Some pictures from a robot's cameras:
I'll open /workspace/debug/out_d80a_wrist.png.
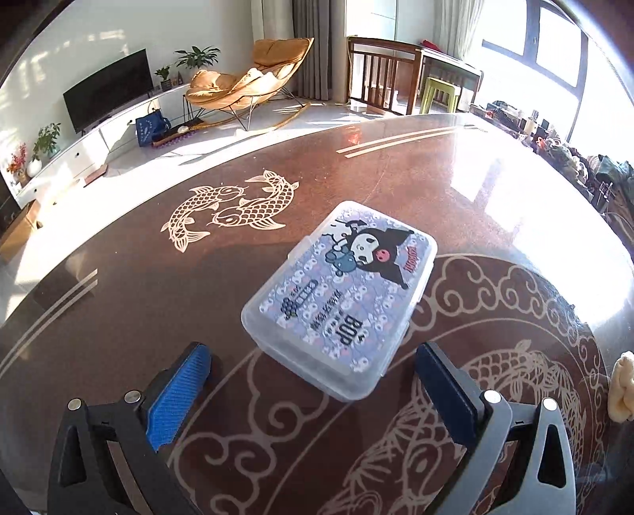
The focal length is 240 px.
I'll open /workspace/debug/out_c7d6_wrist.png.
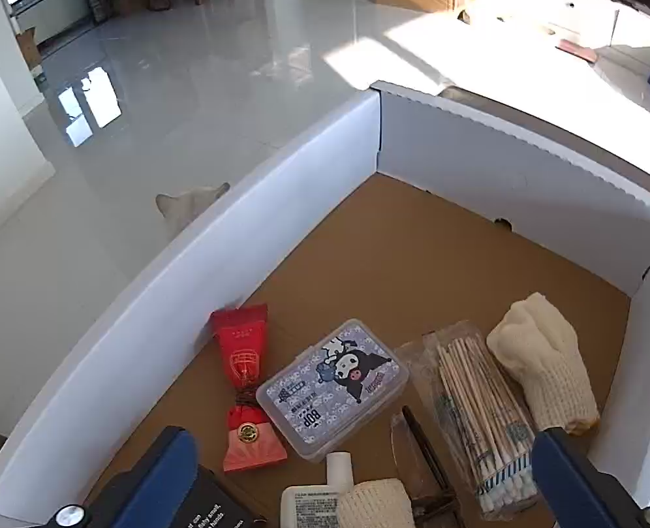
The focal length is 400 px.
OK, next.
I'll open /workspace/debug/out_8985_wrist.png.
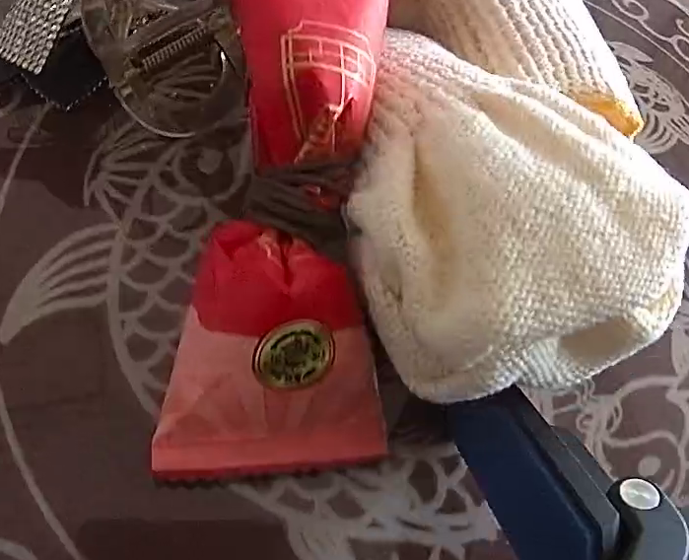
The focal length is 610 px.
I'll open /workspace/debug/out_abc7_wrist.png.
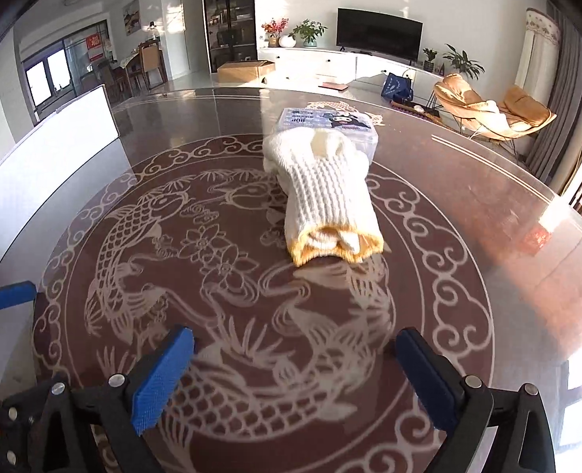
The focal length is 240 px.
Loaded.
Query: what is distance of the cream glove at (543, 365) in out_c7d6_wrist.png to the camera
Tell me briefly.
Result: About 23.4 centimetres.
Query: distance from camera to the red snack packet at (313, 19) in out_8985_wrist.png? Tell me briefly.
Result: About 10.3 centimetres.
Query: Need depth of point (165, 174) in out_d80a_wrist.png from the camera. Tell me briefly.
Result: 124.8 centimetres, roughly.
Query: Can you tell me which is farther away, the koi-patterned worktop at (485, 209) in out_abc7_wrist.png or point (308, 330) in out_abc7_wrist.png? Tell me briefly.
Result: It would be the koi-patterned worktop at (485, 209) in out_abc7_wrist.png.
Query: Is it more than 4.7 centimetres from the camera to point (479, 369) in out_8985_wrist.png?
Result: yes
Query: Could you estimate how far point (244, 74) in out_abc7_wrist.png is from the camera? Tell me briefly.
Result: That's 227.0 centimetres.
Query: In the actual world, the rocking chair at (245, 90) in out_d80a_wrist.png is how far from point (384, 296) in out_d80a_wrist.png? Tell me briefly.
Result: roughly 149.4 centimetres
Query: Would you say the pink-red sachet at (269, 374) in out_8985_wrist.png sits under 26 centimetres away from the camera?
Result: yes
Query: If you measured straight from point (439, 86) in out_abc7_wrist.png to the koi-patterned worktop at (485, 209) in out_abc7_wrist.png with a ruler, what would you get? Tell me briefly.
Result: Approximately 171.8 centimetres.
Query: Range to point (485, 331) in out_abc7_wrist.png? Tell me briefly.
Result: 9.9 centimetres or so.
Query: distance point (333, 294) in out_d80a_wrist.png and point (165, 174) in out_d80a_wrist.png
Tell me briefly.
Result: I get 160.1 centimetres.
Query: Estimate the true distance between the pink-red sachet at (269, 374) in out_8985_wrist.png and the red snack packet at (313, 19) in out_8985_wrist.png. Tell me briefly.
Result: approx 6.4 centimetres
